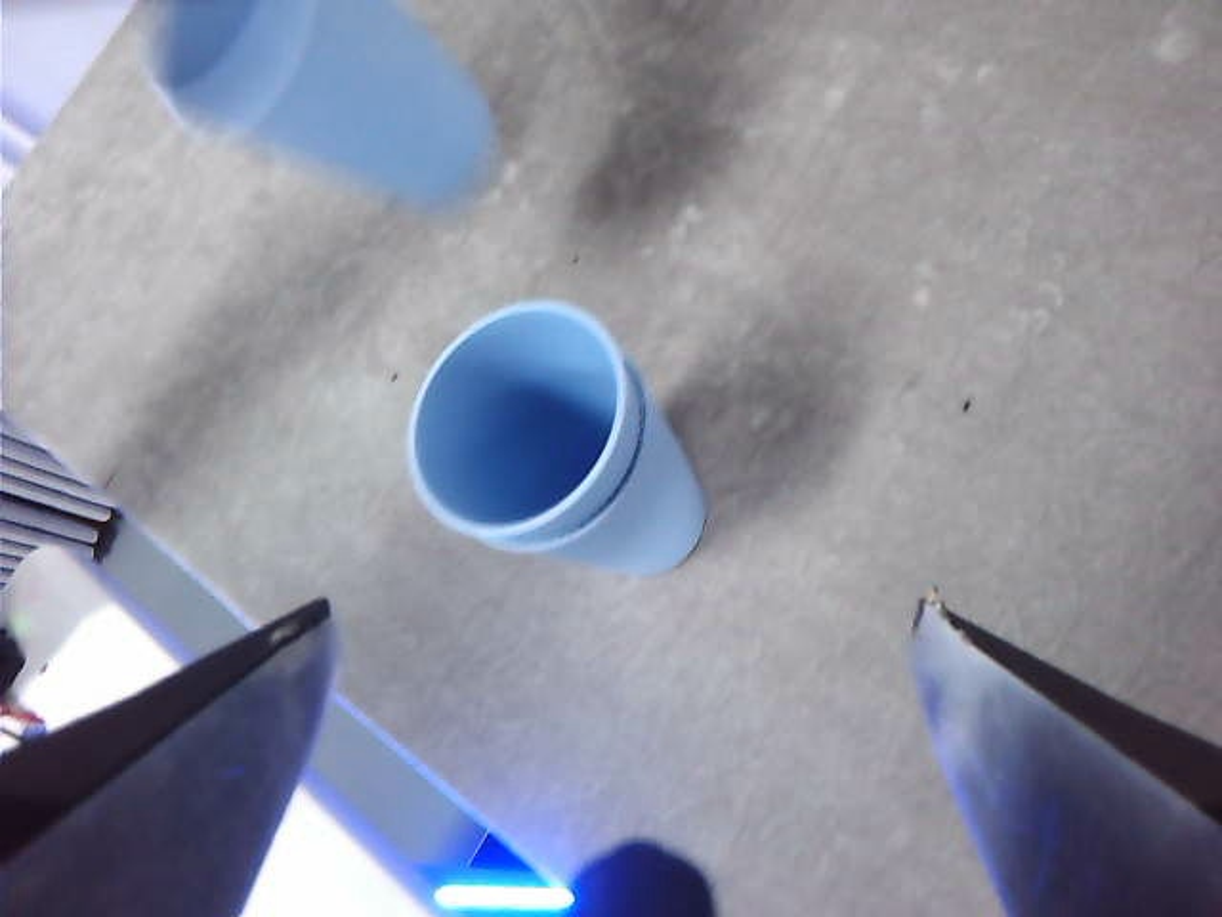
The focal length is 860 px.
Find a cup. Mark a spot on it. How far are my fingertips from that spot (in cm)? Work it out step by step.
Where the fingertips would meet: pixel (625, 622), depth: about 13.4 cm
Cup: pixel (545, 449), depth: about 36.9 cm
Forward = object depth - fingertip depth = 36.9 - 13.4 = 23.5 cm
Right of the fingertips: about -3.5 cm
Down from the fingertips: about -2.8 cm
Straight-line distance = sqrt(forward^2 + right^2 + down^2) = sqrt(23.5^2 + (-3.5)^2 + (-2.8)^2) = 23.9 cm
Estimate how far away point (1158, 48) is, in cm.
37.8
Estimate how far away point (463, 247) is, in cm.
49.9
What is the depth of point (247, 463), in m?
0.506
